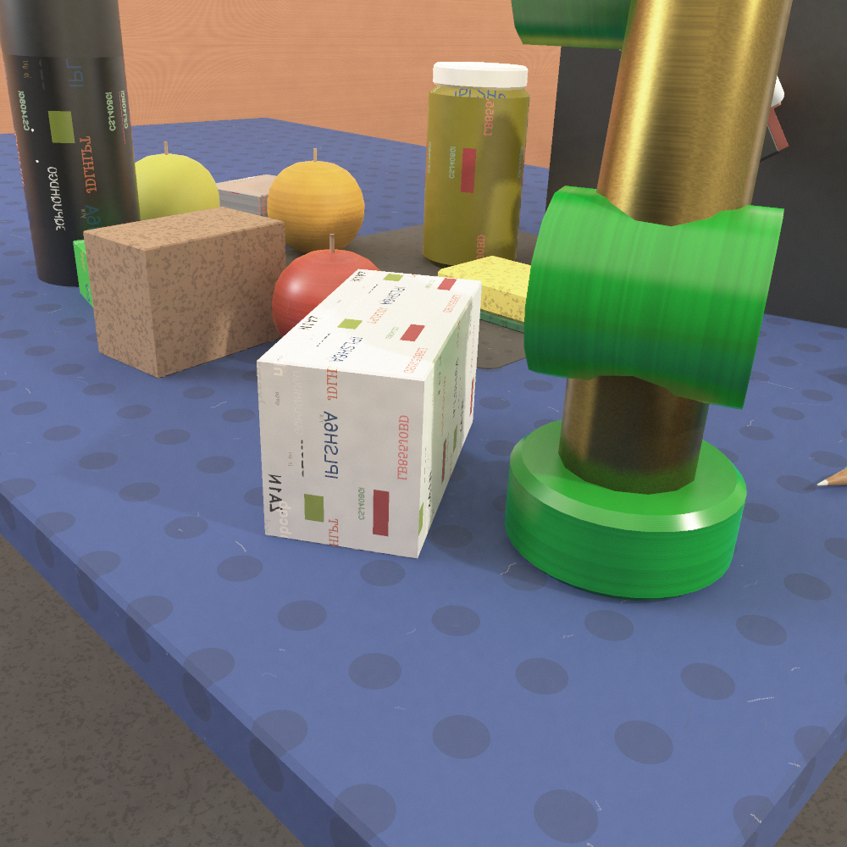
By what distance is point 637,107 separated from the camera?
0.277 metres

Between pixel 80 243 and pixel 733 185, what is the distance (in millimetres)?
447

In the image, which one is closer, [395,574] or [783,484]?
[395,574]

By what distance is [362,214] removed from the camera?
703mm

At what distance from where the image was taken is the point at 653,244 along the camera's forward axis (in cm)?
27.0

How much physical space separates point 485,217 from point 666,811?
0.504 metres

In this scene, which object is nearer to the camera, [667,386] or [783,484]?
[667,386]

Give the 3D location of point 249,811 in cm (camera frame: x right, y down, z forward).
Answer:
(-20.9, 46.5, 104.2)

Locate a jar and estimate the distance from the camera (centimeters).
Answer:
[474, 162], 64.0 centimeters

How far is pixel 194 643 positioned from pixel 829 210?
495 millimetres

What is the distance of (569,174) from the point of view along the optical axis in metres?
0.647

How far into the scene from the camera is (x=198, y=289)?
47.3 centimetres

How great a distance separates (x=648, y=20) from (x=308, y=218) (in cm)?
42.8

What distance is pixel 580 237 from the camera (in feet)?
0.910

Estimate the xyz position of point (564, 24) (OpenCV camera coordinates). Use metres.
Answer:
(0.054, -0.154, 0.335)

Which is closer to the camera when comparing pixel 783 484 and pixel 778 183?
pixel 783 484

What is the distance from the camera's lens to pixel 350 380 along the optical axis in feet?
0.980

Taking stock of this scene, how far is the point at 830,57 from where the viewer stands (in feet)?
1.768
